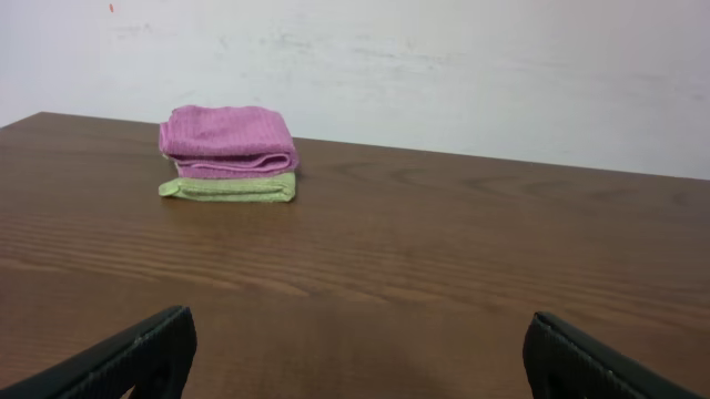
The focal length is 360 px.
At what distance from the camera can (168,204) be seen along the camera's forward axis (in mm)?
420

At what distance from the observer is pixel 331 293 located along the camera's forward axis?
32.9 cm

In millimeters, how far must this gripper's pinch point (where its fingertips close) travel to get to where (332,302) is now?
233

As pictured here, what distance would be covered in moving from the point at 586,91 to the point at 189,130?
0.612 meters

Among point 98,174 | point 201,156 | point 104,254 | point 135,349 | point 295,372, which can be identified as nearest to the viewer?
point 135,349

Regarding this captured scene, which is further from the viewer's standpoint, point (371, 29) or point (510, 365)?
point (371, 29)

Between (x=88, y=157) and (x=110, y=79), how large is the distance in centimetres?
17.1

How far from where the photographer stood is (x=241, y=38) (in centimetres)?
55.7

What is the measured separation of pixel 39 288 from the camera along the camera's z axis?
30.1 cm

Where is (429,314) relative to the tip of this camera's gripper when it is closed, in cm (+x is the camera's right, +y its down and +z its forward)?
(6.5, 6.8, 22.5)

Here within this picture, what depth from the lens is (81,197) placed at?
414 mm

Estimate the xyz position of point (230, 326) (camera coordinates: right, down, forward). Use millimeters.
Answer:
(-103, 102, 289)

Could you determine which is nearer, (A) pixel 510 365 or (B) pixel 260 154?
(A) pixel 510 365

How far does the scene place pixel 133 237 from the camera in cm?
36.6

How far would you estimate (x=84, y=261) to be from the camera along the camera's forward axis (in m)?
0.333

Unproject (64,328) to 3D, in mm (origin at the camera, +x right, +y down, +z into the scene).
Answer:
(-224, 98, 272)

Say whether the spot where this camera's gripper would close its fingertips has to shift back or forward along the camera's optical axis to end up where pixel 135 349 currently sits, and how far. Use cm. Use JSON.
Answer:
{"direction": "back", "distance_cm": 2.4}

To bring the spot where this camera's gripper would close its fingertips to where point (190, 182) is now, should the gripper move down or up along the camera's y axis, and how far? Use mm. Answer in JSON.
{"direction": "up", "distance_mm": 55}

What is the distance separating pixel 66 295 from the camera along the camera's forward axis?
299 mm

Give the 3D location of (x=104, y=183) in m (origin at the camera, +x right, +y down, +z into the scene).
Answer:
(-0.316, -0.021, 0.446)

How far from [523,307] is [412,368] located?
0.134m

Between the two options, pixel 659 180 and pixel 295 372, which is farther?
pixel 659 180

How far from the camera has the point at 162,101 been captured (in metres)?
0.604

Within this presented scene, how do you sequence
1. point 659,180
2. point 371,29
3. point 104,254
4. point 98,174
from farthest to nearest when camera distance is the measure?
point 659,180
point 371,29
point 98,174
point 104,254

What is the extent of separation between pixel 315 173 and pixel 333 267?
0.196 metres

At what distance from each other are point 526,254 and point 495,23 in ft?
1.175

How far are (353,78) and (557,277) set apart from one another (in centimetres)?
41.0
